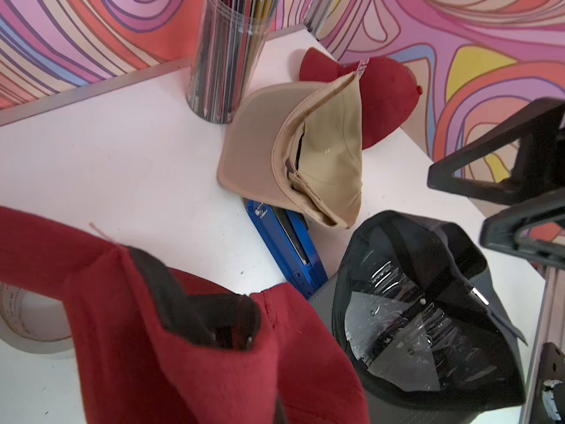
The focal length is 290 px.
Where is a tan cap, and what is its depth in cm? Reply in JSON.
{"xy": [290, 163], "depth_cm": 38.3}
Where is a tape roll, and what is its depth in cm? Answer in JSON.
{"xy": [28, 319], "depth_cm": 26.5}
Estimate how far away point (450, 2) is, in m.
0.535
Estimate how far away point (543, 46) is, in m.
0.482
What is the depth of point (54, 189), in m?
0.324
